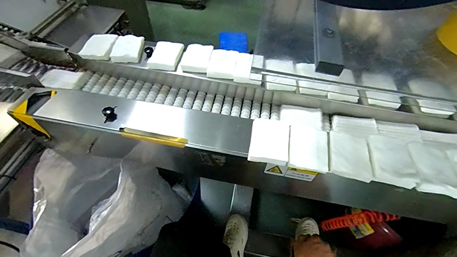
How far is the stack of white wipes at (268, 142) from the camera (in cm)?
44.8
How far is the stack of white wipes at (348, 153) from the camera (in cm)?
43.8
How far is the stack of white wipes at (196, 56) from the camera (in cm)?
60.1
